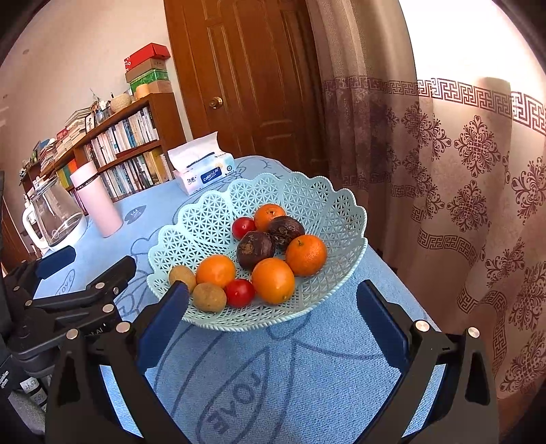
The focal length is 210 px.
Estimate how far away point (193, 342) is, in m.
0.16
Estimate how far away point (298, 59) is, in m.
0.88
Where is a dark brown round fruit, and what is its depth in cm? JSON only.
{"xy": [256, 245], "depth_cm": 20.9}
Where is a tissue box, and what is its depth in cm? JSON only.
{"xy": [200, 162], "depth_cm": 43.1}
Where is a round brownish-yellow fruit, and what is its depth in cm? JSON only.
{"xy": [209, 298], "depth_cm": 15.5}
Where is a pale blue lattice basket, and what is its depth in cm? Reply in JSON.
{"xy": [330, 214], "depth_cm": 22.7}
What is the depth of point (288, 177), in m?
0.27
